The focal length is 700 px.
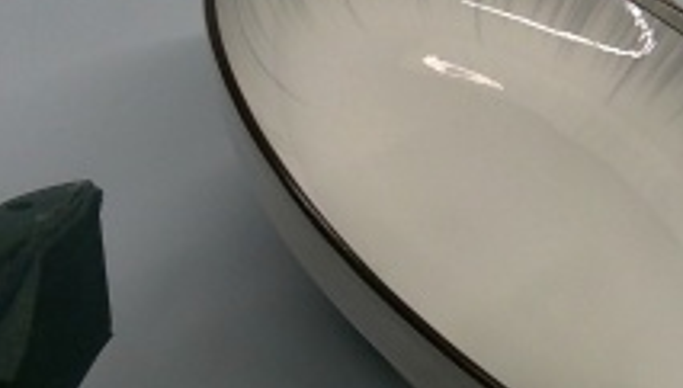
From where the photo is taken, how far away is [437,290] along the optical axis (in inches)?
6.65

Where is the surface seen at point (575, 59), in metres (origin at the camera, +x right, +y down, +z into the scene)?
(0.079, -0.046, 0.235)

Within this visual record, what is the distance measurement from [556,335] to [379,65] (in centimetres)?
9.1

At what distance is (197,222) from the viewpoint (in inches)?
7.01

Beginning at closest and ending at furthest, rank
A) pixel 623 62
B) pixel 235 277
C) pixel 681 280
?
pixel 235 277
pixel 681 280
pixel 623 62

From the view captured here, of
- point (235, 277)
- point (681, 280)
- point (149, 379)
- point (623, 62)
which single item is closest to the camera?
point (149, 379)

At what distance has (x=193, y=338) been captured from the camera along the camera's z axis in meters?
0.159

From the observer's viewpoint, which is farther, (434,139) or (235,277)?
(434,139)

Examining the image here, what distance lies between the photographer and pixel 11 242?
2.95 inches

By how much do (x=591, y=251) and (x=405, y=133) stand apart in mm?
62

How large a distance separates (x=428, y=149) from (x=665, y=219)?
78 mm

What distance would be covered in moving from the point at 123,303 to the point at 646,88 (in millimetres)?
177

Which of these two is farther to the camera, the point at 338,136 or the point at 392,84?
the point at 392,84

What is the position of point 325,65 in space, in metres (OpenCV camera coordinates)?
(-0.004, -0.035, 0.189)

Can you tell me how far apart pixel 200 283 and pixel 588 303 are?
99 millimetres

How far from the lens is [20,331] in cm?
7.3

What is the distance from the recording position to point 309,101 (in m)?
0.181

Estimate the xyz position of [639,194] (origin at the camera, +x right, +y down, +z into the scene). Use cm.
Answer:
(9.3, 0.0, 21.6)

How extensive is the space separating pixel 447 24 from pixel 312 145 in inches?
3.02

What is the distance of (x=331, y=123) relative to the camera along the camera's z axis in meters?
0.185

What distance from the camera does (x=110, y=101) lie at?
0.195 meters

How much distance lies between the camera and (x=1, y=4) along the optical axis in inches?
8.14

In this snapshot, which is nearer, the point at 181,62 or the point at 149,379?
the point at 149,379
